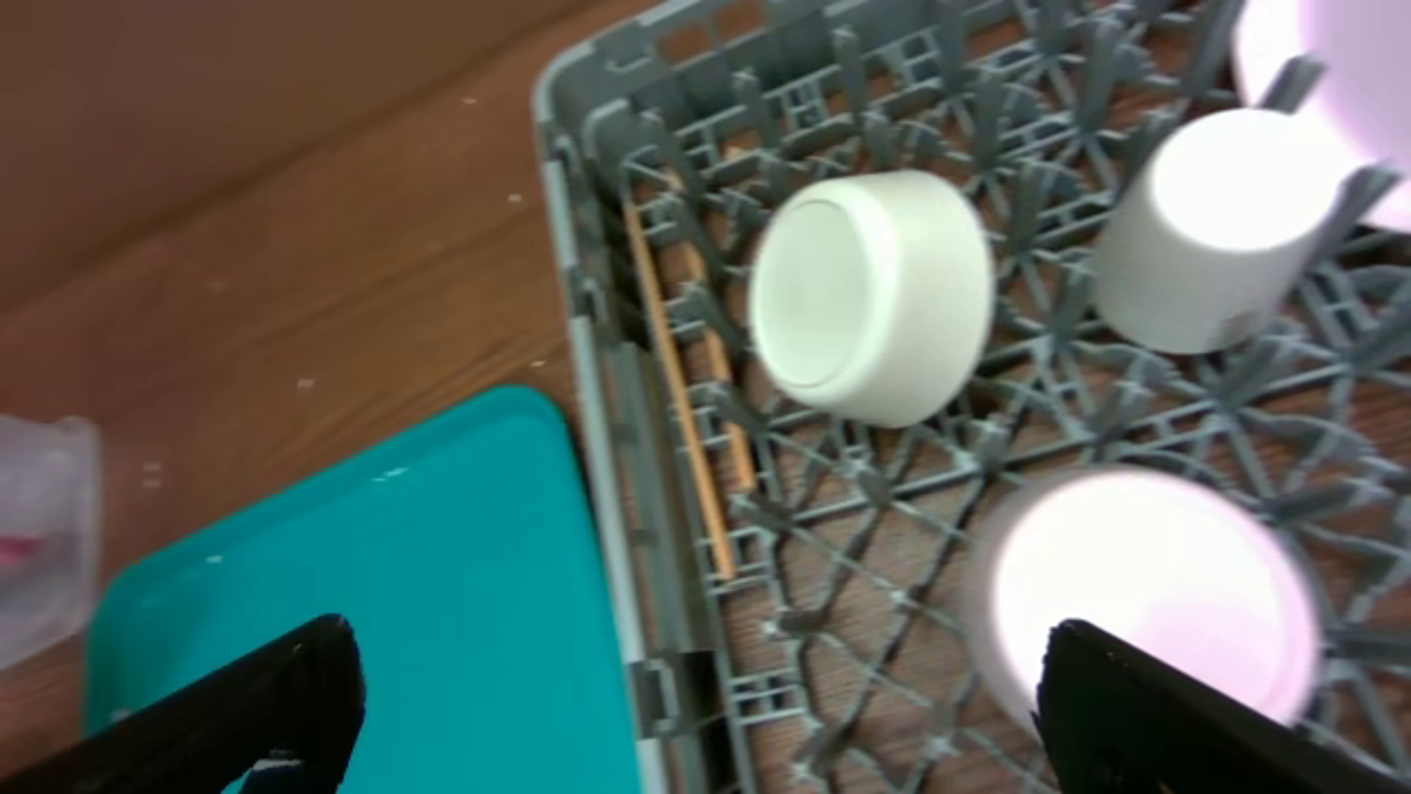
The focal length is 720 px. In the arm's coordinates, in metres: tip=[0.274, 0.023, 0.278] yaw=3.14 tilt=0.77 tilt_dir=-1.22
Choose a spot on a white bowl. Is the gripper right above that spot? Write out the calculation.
White bowl: pixel (874, 267)
Spot straight below the gripper: (885, 620)
Error right in the image ≈ 0.015 m
Error up in the image ≈ 0.133 m
Image right, in the arm's axes = (cos(yaw), sin(yaw)) = (cos(3.14), sin(3.14)) = (-1.000, 0.002)
Image up, in the arm's axes = (-sin(yaw), cos(yaw)) = (-0.002, -1.000)
Move = error right × image right + error up × image up = 0.015 × (-1.000, 0.002) + 0.133 × (-0.002, -1.000) = (-0.015, -0.133) m
Target = tip + move = (0.274, 0.023) + (-0.015, -0.133) = (0.259, -0.110) m
Distance to move = √((-0.015)² + (-0.133)²) = 0.134 m
Lined up (within 0.02 m)? 0.134 ≥ 0.02, so no
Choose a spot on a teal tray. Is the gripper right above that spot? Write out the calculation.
Teal tray: pixel (433, 541)
Spot straight below the gripper: (885, 620)
Error right in the image ≈ -0.278 m
Error up in the image ≈ 0.045 m
Image right, in the arm's axes = (cos(yaw), sin(yaw)) = (cos(3.14), sin(3.14)) = (-1.000, 0.002)
Image up, in the arm's axes = (-sin(yaw), cos(yaw)) = (-0.002, -1.000)
Move = error right × image right + error up × image up = -0.278 × (-1.000, 0.002) + 0.045 × (-0.002, -1.000) = (0.278, -0.046) m
Target = tip + move = (0.274, 0.023) + (0.278, -0.046) = (0.552, -0.023) m
Distance to move = √(0.278² + (-0.046)²) = 0.282 m
Lined up (within 0.02 m)? 0.282 ≥ 0.02, so no
